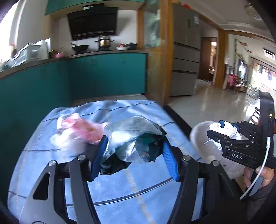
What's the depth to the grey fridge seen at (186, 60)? Estimated at 61.5 in.
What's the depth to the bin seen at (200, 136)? Estimated at 13.4 in.
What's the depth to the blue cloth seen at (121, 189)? Estimated at 6.3 in.
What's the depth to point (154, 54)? Estimated at 52.7 in.
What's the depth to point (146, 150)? Estimated at 3.5 in.
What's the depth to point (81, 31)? Estimated at 53.3 in.
